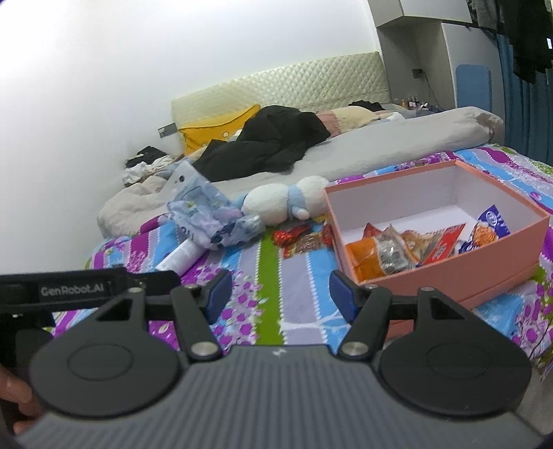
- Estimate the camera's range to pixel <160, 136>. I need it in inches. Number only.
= 80.3
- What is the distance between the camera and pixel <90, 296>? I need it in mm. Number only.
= 101
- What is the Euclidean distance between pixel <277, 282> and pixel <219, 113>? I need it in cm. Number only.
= 177.5
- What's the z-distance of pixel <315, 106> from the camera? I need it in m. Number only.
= 1.918
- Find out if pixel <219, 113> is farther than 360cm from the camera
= No
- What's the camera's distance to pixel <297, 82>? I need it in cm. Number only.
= 184.7
